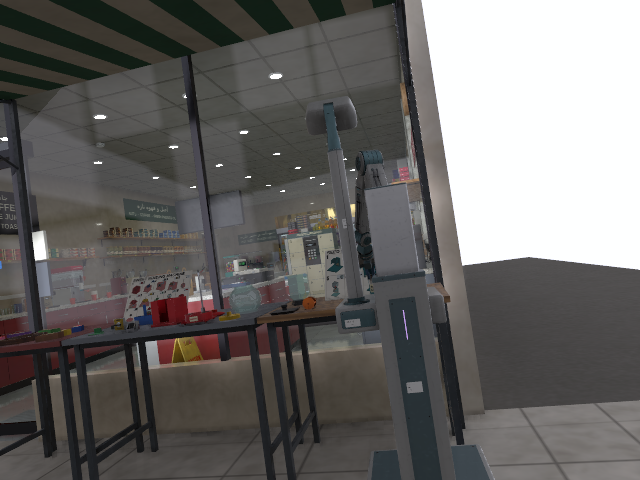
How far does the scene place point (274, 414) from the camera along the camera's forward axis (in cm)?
286.1

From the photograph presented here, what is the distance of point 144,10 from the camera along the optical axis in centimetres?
206.7

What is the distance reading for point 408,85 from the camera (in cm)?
251.3

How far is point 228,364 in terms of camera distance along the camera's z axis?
292.9cm

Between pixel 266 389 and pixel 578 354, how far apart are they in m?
2.487

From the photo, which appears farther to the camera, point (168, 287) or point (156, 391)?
point (156, 391)

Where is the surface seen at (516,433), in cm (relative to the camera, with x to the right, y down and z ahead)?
(102.6, 101.0, 229.4)

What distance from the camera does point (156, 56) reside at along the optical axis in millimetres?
2732

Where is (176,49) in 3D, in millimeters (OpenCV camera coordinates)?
(-872, -1157, 2671)

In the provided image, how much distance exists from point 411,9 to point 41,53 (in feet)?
6.978

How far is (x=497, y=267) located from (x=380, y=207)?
42.070 feet

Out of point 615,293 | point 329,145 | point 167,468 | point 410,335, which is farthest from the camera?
point 615,293

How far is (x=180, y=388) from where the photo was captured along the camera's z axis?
2999 mm

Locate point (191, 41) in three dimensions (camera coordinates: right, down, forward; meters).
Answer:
(-0.755, -1.166, 2.581)

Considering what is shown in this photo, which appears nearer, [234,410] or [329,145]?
[329,145]

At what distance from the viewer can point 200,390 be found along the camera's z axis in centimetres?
296.9

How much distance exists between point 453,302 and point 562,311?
3.410 m

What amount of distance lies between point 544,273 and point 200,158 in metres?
8.905

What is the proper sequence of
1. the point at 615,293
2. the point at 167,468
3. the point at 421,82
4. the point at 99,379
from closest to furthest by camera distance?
the point at 167,468 → the point at 421,82 → the point at 99,379 → the point at 615,293

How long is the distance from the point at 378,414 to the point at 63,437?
2296 mm

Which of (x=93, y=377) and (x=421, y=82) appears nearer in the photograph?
(x=421, y=82)

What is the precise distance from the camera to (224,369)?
293.5cm

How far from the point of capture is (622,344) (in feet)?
11.805
